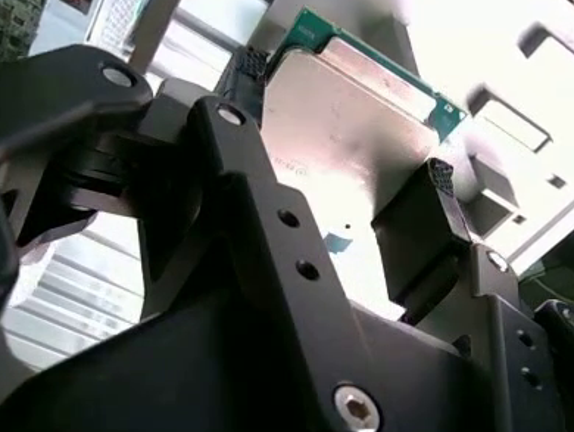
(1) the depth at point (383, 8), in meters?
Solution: 0.36m.
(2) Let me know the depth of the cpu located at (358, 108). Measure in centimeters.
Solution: 15cm.
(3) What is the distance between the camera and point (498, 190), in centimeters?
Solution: 39cm.
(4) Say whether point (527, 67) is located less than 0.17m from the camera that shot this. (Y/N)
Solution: N.
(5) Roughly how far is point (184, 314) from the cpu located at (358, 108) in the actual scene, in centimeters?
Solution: 9cm.
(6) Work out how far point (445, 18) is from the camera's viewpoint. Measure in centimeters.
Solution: 36cm.
